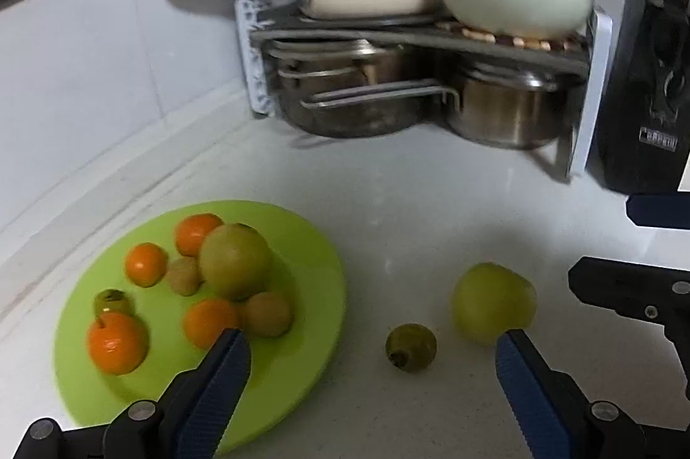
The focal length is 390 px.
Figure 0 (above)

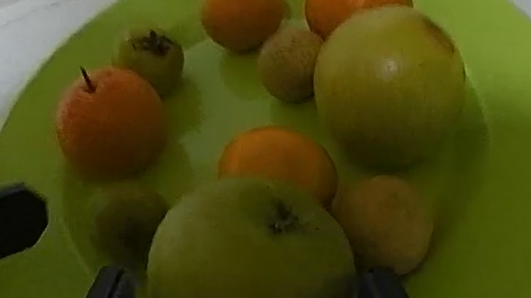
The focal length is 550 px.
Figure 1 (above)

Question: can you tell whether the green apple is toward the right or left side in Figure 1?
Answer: right

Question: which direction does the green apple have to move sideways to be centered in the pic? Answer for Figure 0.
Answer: left

